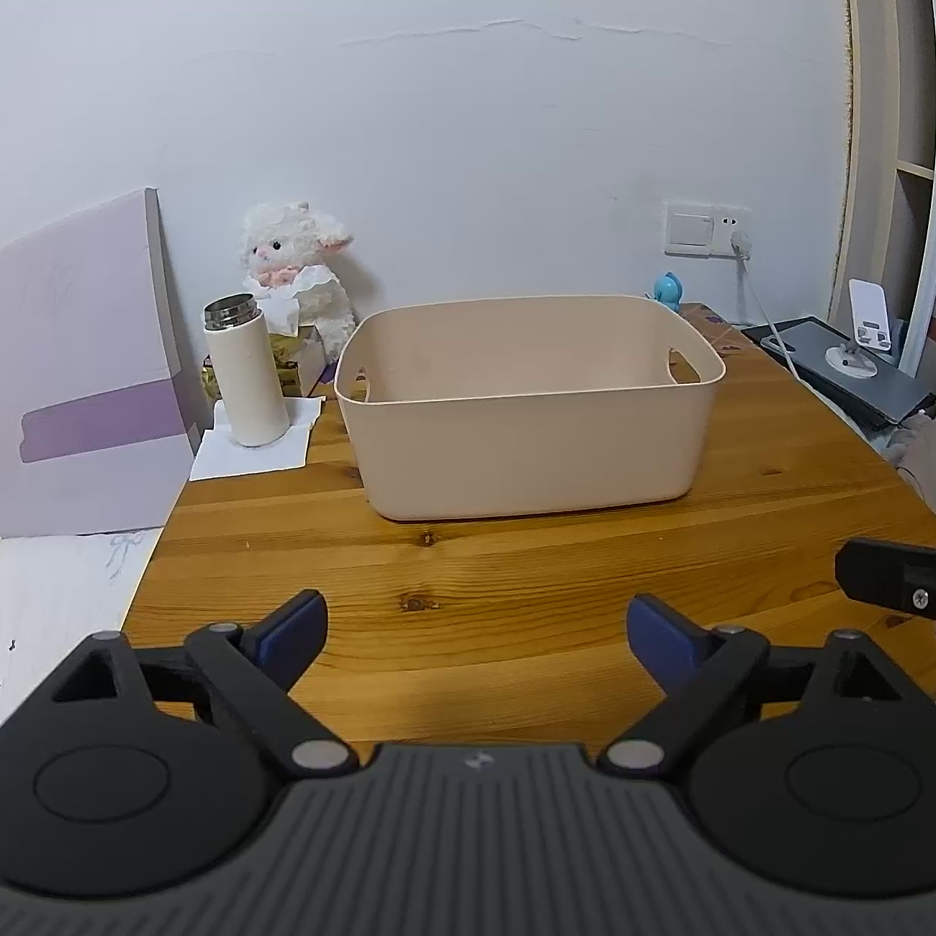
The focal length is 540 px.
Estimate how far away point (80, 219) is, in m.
0.581
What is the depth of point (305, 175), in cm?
66.1
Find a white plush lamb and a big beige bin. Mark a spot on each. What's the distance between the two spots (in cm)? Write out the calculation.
White plush lamb: pixel (288, 242), depth ≈ 62.2 cm
Big beige bin: pixel (496, 407), depth ≈ 35.1 cm
Offset in the image plane ≈ 36.1 cm
Depth offset = 62.2 - 35.1 = 27.1 cm
Straight-line distance = √(offset in the image plane² + depth offset²) = √(36.1² + 27.1²) = 45.1 cm
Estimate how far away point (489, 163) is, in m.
0.689
